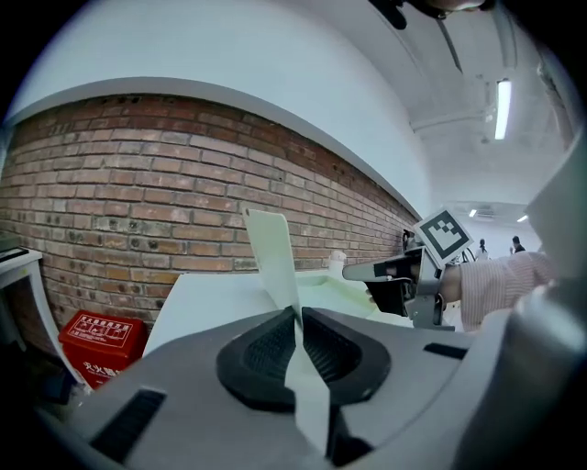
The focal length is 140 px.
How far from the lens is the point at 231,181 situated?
49.4cm

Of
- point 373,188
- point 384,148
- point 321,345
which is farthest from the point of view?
point 373,188

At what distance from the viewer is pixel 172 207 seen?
39.1cm

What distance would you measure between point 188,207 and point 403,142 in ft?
6.209

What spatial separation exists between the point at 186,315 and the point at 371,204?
1236mm

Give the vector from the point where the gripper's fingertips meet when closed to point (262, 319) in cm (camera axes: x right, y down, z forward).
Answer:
(-3.0, 0.5, -2.4)

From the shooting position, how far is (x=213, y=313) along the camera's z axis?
10.79 inches

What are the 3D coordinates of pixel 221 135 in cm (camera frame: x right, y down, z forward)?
(-29.5, -40.3, 44.5)

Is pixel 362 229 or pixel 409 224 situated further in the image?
pixel 409 224

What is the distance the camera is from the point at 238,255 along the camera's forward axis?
1.757ft

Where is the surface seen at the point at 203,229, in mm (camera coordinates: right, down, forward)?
(-340, -25, 457)

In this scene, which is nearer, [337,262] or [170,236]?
[170,236]

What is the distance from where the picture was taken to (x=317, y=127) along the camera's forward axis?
51.1cm

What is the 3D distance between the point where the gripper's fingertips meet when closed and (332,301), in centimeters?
33.2

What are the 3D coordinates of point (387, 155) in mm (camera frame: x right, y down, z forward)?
(715, -623, 869)

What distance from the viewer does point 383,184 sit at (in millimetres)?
972

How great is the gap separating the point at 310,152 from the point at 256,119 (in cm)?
31.7

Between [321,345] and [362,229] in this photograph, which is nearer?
[321,345]

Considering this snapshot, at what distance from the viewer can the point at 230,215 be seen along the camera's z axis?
506 mm

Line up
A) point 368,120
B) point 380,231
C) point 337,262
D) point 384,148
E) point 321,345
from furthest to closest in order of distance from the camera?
point 380,231 > point 384,148 > point 368,120 > point 337,262 > point 321,345

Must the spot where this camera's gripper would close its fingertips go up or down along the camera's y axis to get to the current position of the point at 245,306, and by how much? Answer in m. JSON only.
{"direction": "down", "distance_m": 0.134}

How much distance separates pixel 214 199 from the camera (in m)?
0.468

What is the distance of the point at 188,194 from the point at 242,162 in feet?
0.795

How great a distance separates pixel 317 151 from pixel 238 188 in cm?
49.0

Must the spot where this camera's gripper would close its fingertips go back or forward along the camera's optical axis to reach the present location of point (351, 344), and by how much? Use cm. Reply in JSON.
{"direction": "back", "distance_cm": 5.3}

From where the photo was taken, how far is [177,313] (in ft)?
0.760

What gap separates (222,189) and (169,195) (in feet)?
0.648
